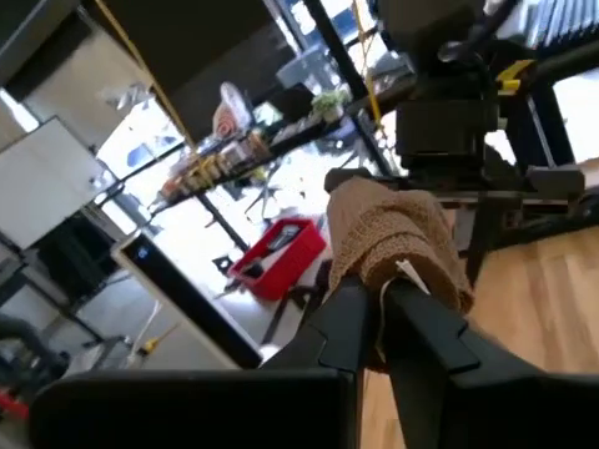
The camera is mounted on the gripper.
Comparing the point at (336, 156) with the point at (471, 36), the object at greater depth is the point at (336, 156).
The point at (82, 36) and the point at (86, 223) differ in depth, and the closer of them is the point at (82, 36).
The point at (250, 187) has a depth from the camera of 3.7 m.
The point at (82, 36) lies at a distance from the point at (170, 51) of about 0.9 m.
